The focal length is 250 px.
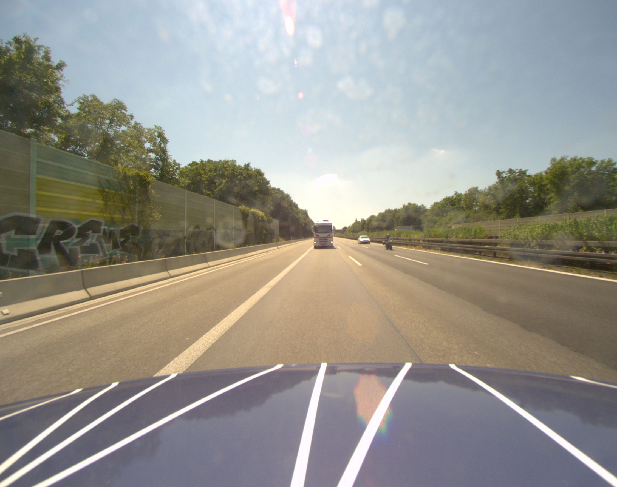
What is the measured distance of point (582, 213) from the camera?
27.0 meters

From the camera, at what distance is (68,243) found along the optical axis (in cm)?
904

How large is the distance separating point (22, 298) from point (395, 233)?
3396 cm

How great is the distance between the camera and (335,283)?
8.88m

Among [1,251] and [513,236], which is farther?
[513,236]

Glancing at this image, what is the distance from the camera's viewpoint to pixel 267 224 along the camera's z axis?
35328mm

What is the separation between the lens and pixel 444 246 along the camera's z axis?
19387mm

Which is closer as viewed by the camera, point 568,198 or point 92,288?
point 92,288

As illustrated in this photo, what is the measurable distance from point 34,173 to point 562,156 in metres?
54.1

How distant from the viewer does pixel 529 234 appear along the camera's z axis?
38.6 feet

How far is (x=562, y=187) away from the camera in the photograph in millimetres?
34007

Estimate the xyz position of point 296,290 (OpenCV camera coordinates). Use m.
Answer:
(-0.36, 1.46, 7.97)

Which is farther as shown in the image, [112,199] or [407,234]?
[407,234]

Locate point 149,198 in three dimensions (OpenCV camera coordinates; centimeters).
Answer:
(-778, -222, 1282)

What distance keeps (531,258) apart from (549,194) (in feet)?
141

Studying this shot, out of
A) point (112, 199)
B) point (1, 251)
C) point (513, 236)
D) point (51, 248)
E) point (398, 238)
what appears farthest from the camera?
point (398, 238)

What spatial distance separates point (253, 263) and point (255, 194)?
76.0ft

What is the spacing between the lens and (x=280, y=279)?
33.1ft

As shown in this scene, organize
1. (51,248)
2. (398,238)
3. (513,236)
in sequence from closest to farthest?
(51,248)
(513,236)
(398,238)

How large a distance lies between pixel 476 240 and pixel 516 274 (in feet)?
22.2

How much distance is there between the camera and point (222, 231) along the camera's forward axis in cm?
2157

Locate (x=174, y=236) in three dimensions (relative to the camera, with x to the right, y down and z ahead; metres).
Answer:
(-7.61, -0.43, 14.84)

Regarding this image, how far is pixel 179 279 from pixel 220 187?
1044 inches
